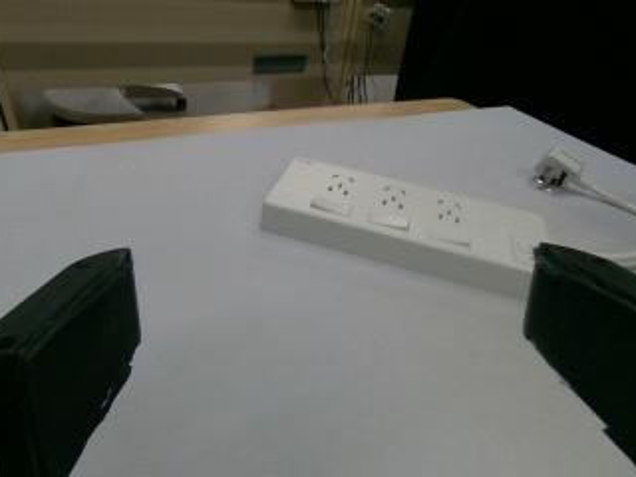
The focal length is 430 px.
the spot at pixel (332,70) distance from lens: 1.7 m
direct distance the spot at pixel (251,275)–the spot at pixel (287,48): 1.5 m
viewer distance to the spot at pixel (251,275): 0.3 m
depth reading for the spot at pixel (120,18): 1.2 m
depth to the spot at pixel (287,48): 1.6 m
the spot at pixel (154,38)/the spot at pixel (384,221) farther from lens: the spot at pixel (154,38)
